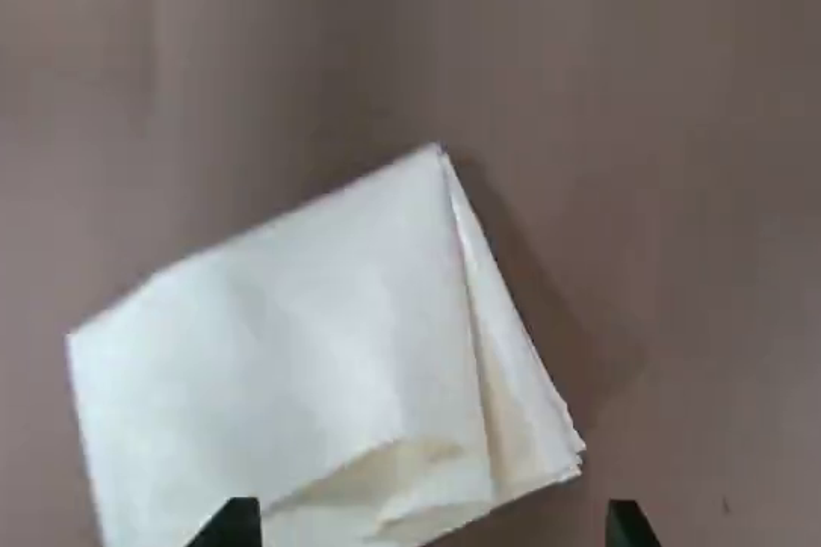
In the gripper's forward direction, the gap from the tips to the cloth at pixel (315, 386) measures 14 centimeters.
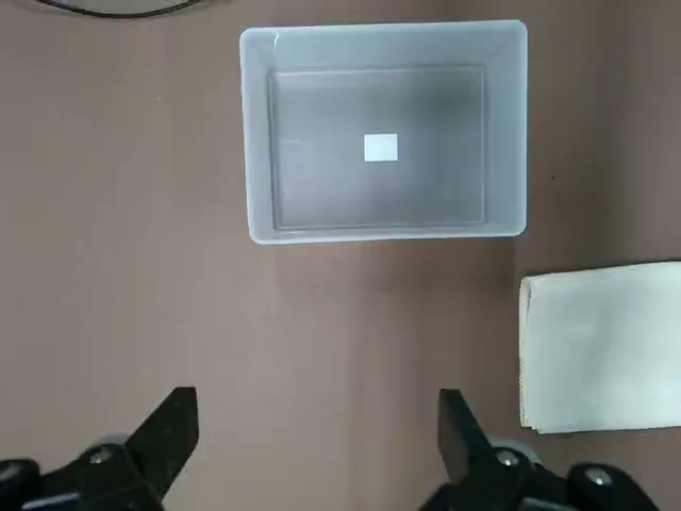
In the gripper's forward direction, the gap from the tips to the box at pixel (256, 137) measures 37 centimeters.
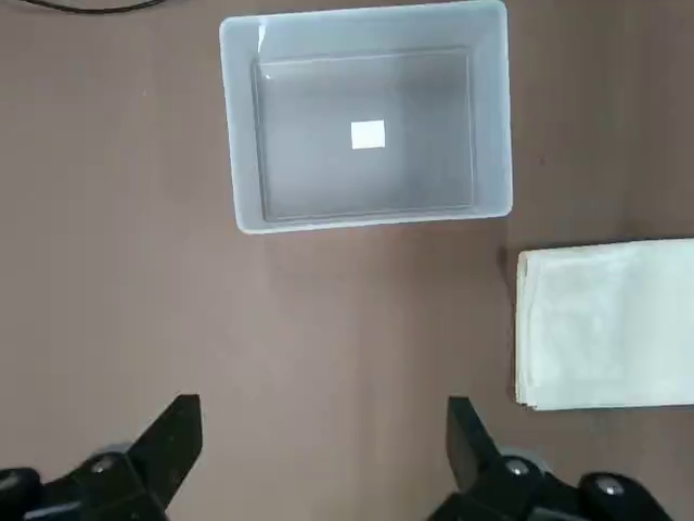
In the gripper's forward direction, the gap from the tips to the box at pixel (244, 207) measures 37 centimeters.
